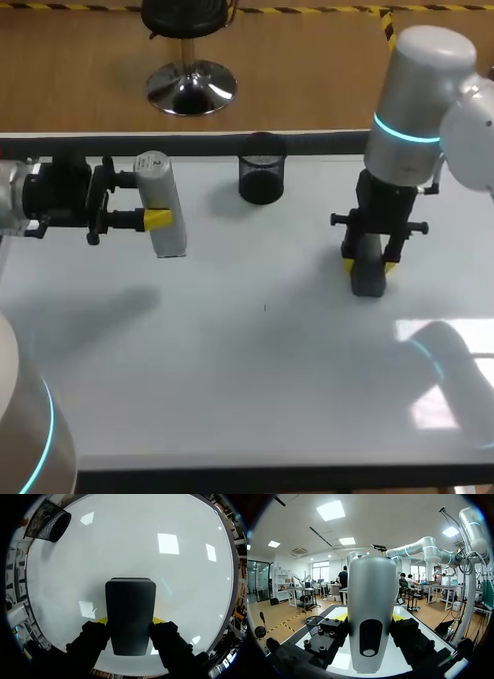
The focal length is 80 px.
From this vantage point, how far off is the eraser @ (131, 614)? About 8 centimetres from the camera.
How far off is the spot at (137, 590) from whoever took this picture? 8 centimetres, roughly.
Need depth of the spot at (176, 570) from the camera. I'd estimate 9 centimetres.
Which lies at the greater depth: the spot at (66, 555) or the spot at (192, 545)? The spot at (66, 555), it's more distant.
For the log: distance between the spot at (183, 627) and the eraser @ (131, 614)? roughly 11 centimetres
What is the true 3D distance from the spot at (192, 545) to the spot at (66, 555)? Estimated: 21 centimetres.
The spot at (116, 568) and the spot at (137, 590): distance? About 4 centimetres.
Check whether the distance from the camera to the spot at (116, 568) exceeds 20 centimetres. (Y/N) N
